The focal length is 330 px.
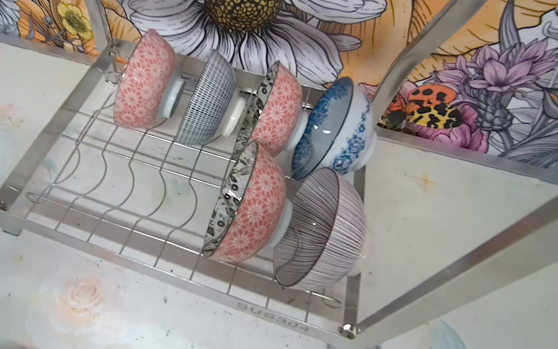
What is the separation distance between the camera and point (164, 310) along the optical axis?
329mm

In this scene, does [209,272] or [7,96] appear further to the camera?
[7,96]

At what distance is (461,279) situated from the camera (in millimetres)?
205

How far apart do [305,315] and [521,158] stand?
0.422 metres

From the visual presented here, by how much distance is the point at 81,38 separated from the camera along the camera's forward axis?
51.7cm

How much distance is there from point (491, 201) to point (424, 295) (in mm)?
339

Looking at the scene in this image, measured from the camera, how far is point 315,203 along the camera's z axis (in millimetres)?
370

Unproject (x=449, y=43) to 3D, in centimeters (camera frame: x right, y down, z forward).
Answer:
(19.5, -14.8, 46.6)

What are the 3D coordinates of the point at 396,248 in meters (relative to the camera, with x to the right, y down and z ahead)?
(0.130, 0.083, 0.438)

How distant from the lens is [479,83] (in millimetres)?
503

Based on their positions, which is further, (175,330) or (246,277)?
(246,277)

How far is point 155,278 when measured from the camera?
0.343 meters

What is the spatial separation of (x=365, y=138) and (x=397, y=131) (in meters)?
0.238

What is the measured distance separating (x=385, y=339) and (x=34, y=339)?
1.053ft

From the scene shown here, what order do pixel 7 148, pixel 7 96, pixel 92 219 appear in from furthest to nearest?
pixel 7 96, pixel 7 148, pixel 92 219

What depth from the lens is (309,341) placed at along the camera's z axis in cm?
35.3

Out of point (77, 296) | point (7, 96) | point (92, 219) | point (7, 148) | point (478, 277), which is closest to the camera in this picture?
point (478, 277)

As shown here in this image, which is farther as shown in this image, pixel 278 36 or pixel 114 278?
pixel 278 36

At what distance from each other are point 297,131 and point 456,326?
0.830 ft

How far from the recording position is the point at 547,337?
1.385 ft

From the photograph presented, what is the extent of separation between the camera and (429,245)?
45.2 centimetres

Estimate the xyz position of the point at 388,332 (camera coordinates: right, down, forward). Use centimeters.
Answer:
(7.7, 11.1, 27.4)

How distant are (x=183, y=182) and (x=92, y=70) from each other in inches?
7.52
